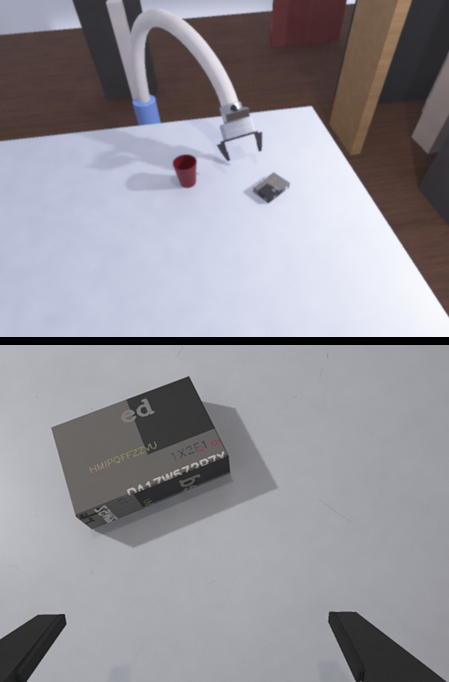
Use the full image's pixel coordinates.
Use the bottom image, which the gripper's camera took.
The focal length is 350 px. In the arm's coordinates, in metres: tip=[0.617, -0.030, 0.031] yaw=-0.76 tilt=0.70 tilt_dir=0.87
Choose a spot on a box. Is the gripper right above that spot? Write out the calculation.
Box: pixel (138, 452)
Spot straight below the gripper: (213, 628)
Gap right in the image ≈ -0.038 m
Gap up in the image ≈ 0.091 m
Image right, in the arm's axes = (cos(yaw), sin(yaw)) = (cos(-0.76), sin(-0.76)) = (0.725, -0.689)
Image up, in the arm's axes = (-sin(yaw), cos(yaw)) = (0.689, 0.725)
Move = gap right × image right + gap up × image up = -0.038 × (0.725, -0.689) + 0.091 × (0.689, 0.725) = (0.035, 0.092) m
Target = tip + move = (0.617, -0.030) + (0.035, 0.092) = (0.652, 0.062) m
Distance to move = √(0.035² + 0.092²) = 0.098 m
Lined up (within 0.02 m)? 0.098 ≥ 0.02, so no
